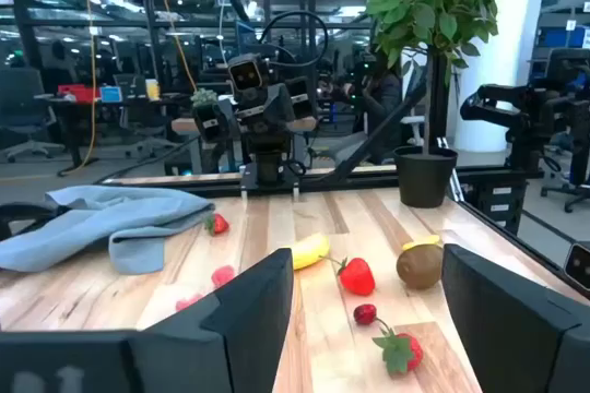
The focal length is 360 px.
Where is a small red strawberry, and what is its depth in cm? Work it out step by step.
Pixel: (354, 273)
Opposite edges: (340, 281), (369, 268)
Apparent size = √((369 - 340)² + (281 - 268)²) = 32 px
True size ≈ 3.7 cm
Depth = focal length × true size / apparent size = 360 × 3.7 / 32 = 41.6 cm
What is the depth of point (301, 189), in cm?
77.2
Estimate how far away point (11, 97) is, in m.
4.230
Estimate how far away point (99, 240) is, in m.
0.524
